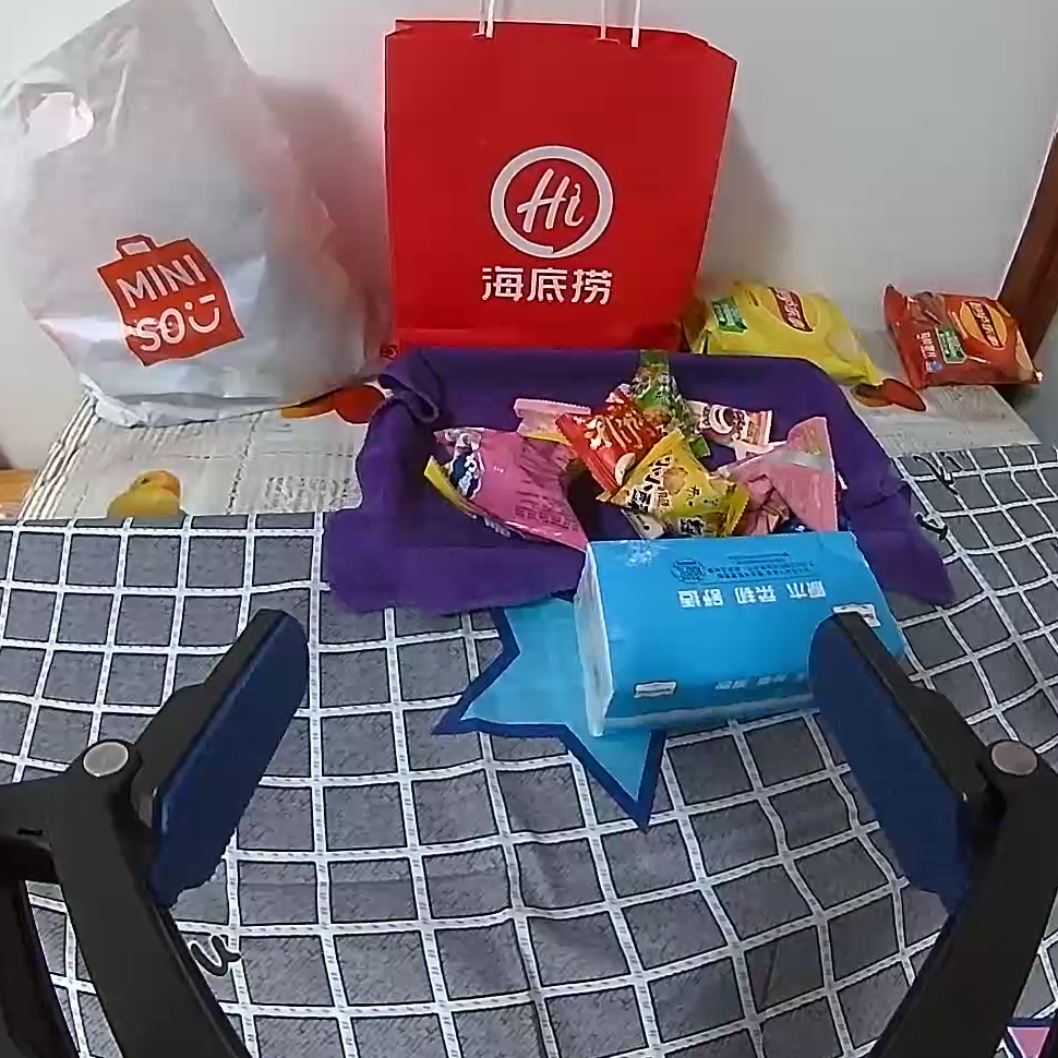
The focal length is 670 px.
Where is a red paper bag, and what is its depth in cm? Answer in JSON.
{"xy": [549, 160], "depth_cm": 42.2}
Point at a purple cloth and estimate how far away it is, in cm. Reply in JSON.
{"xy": [397, 550], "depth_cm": 34.2}
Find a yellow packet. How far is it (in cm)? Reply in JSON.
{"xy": [755, 319], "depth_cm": 56.2}
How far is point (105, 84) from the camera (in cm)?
26.8
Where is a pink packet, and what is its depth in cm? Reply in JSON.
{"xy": [506, 476], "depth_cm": 36.1}
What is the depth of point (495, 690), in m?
0.32
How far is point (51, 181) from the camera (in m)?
0.30
